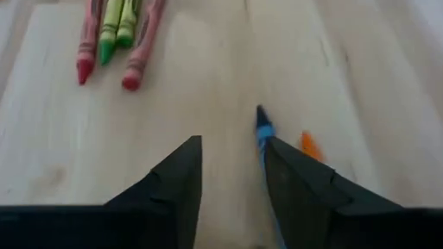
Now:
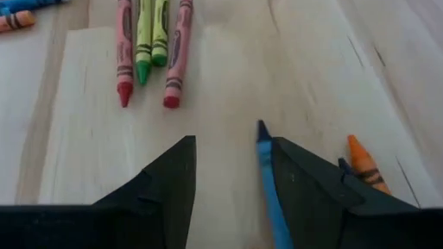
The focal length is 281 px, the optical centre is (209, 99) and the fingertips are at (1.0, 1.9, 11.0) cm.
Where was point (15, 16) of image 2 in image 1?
out of view
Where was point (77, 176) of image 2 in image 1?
[22, 149]
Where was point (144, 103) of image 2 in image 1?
[103, 83]
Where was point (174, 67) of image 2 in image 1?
[137, 49]
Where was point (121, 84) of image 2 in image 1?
[81, 62]
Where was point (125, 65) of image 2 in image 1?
[88, 42]
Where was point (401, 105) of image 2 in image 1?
[359, 106]
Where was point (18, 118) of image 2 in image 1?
out of view
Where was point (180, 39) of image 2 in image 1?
[148, 22]
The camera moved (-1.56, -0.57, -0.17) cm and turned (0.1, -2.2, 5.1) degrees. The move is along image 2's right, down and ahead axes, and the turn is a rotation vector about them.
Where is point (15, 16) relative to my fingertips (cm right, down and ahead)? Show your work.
Same point in image 1: out of view, so can't triangulate
Estimated depth: about 17.6 cm
Right of the camera: about -12.4 cm
Down from the camera: about -5.3 cm
From the fingertips = (right, down, depth) - fingertips = (-12.4, -5.3, 17.6) - (1.0, 1.9, 11.0) = (-13.4, -7.2, 6.6) cm
If I closed now, would that point be between the fingertips? no
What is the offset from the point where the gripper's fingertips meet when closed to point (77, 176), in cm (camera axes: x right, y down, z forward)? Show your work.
Same point in image 1: (22, 149)
Lens distortion: small
With the camera's turn undone = (22, 149) rotated by (-0.1, 2.2, -5.1) degrees = (42, 164)
Shift in x = 42 - 77 = -35 px
Pixels from centre = 42 - 209 = -167 px
Depth = (focal length * move right - pixels from centre * move ahead) / shift = (281 * (-1.56) - (-167) * (-0.17)) / (-35) = (-438.36 - 28.39) / (-35) = -466.75 / (-35) = 13.3 cm
Right of the camera = (x - centre x) * depth / focal length = (77 - 209) * 13.3 / 281 = -6.2 cm
Down from the camera = (y - centre y) * depth / focal length = (176 - 99) * 13.3 / 281 = 3.6 cm
From the fingertips = (right, down, depth) - fingertips = (-6.2, 3.6, 13.3) - (1.0, 1.9, 11.0) = (-7.2, 1.7, 2.3) cm
If I closed now, would that point be between the fingertips? no
